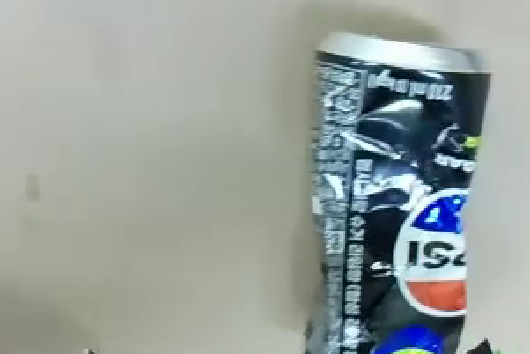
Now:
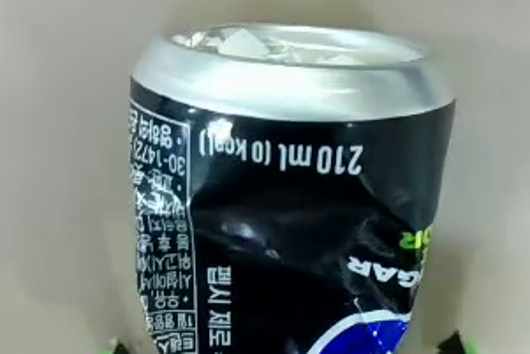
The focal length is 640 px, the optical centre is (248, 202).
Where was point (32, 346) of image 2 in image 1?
[195, 254]
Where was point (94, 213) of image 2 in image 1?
[259, 155]
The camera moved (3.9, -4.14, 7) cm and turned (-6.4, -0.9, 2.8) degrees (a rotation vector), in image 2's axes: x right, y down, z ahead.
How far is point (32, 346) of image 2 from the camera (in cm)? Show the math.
Match in image 1: (195, 254)
Lens distortion: too large to triangulate
Depth by eye ≈ 15.0 cm
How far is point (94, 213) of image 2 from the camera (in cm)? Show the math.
Match in image 1: (259, 155)
Lens distortion: small
Without the rotation = (259, 155) rotated by (6.4, 0.9, -2.8) degrees = (265, 81)
Parallax in x = 265 - 94 = 171 px
Pixels from centre = 265 - 248 = 17 px
Depth = (focal length * move right - pixels from centre * move ahead) / parallax = (640 * 3.9 - 17 * 7) / 171 = (2496 - 119) / 171 = 2377 / 171 = 13.9 cm
